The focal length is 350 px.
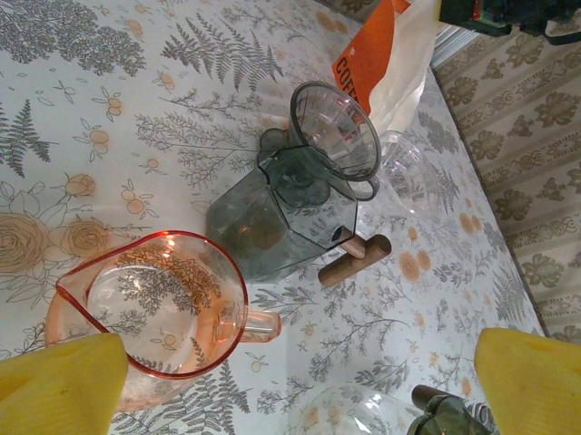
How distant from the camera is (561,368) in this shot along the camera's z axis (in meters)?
0.067

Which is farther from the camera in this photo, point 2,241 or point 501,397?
point 2,241

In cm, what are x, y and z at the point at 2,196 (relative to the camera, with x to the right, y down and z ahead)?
(-18.3, -1.4, 21.9)

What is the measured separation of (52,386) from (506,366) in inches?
3.80

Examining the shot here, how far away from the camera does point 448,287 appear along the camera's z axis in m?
0.496

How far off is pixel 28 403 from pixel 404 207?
1.238 ft

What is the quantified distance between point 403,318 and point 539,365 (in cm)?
36.3

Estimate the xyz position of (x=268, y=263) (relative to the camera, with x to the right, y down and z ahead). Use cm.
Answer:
(-1.9, 3.4, 26.6)

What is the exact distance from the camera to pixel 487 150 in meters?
0.764

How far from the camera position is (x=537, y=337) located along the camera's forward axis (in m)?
0.082

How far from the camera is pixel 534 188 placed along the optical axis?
0.697 metres

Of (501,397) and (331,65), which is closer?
(501,397)

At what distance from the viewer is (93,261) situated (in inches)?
6.30

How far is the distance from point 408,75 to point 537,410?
0.429m

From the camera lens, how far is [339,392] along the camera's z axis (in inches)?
12.58

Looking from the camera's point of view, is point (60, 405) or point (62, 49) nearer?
point (60, 405)

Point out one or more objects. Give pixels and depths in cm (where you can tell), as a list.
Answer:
- pink glass pitcher (155, 308)
- smoky grey cone dripper (333, 131): 37.2 cm
- wooden handle (358, 262): 29.6 cm

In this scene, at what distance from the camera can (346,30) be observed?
60.0cm
